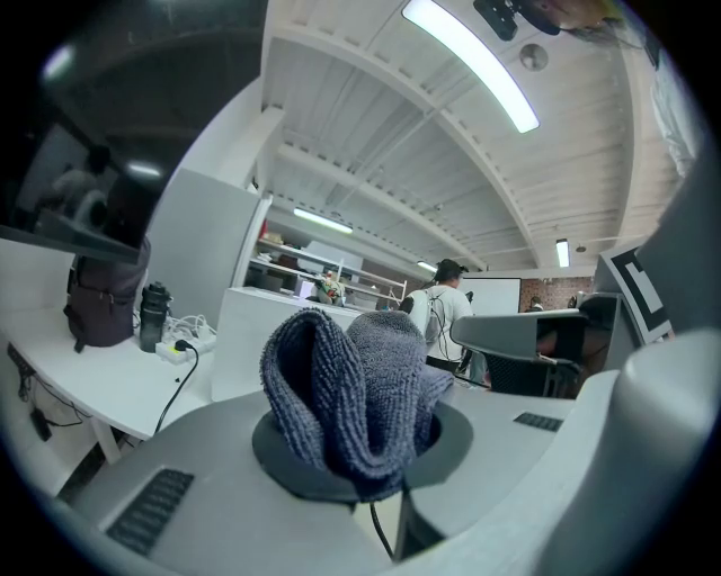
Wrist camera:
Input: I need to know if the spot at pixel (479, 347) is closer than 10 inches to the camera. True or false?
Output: true
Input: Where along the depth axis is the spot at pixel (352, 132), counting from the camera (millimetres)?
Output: 1571 millimetres
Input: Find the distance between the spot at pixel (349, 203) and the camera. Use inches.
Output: 122.6 inches
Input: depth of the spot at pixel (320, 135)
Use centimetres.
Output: 166.6 centimetres
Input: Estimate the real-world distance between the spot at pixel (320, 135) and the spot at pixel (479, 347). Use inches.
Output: 99.0 inches
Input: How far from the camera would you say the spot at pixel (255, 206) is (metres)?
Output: 0.785 metres
